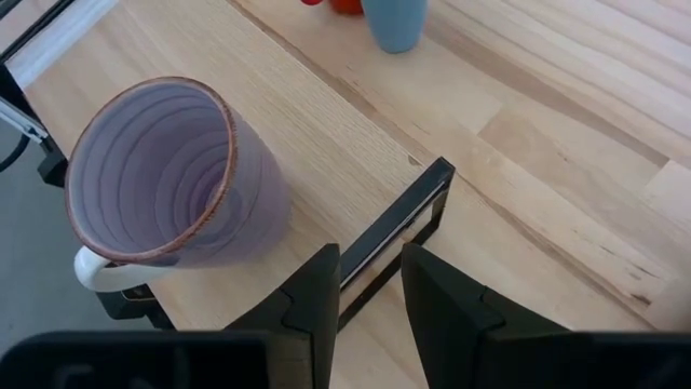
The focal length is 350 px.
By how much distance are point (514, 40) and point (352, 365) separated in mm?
398

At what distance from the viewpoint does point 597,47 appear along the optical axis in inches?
14.86

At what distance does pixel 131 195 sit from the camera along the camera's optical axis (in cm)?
18.4

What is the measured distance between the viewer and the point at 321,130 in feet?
0.82

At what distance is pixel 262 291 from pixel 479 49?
36.2 centimetres

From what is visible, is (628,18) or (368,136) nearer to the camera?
(368,136)

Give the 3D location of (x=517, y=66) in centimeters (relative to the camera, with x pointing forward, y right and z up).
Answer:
(39.0, 19.6, 14.6)

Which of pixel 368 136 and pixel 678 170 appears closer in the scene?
pixel 368 136

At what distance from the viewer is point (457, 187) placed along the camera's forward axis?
14.47 inches

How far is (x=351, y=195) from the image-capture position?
0.23 m

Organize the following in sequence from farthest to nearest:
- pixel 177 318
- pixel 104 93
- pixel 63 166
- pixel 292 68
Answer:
pixel 63 166 > pixel 104 93 > pixel 292 68 > pixel 177 318

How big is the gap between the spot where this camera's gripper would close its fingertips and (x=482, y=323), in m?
0.05

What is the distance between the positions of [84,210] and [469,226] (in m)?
0.32

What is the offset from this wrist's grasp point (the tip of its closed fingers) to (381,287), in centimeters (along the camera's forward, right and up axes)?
(24.7, 2.8, -7.5)

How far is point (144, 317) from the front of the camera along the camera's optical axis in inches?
15.94

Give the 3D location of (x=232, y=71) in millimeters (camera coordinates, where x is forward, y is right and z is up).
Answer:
(281, -90, 101)

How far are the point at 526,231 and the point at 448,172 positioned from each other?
197mm

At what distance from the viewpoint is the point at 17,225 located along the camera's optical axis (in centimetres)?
145.6

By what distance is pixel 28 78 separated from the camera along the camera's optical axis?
0.34 metres

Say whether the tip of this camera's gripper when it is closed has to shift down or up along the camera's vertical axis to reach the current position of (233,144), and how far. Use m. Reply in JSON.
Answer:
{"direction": "up", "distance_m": 0.040}

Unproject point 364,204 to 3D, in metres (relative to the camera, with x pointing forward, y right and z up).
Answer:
(0.228, 0.014, -0.005)

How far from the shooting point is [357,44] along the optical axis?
0.44 m

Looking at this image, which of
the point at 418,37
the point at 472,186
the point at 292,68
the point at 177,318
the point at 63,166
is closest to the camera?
the point at 177,318

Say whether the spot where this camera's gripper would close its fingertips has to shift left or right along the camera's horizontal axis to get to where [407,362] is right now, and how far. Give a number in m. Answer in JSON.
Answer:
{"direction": "right", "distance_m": 0.050}

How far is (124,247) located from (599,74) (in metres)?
0.46

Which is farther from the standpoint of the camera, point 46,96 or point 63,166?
point 63,166

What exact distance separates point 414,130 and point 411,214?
217 mm
